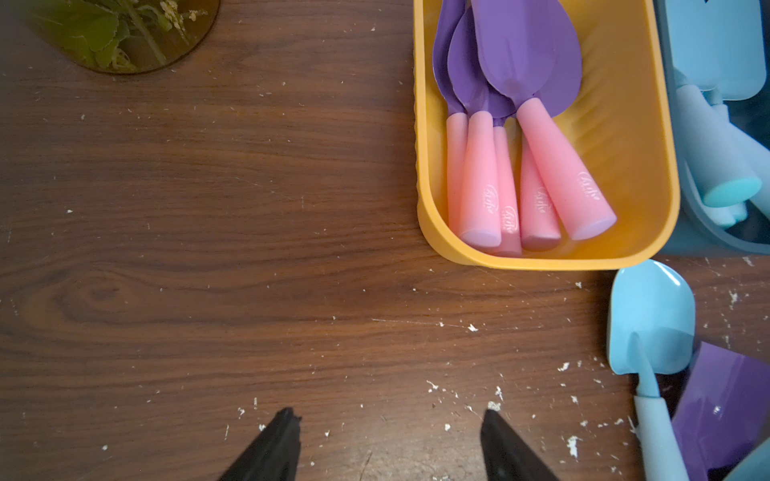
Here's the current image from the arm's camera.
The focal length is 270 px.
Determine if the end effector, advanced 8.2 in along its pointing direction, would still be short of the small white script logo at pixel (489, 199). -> no
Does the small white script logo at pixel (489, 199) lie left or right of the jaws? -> Right!
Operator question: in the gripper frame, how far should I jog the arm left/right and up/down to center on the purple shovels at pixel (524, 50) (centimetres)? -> The in-plane displacement from the gripper axis to the purple shovels at pixel (524, 50) amounts to 10.9 cm right and 12.5 cm up.
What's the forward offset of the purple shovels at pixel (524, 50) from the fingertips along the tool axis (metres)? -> Something like 0.191 m.
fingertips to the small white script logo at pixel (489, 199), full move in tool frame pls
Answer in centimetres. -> Move 6.6 cm right, 3.9 cm up and 10.3 cm forward.
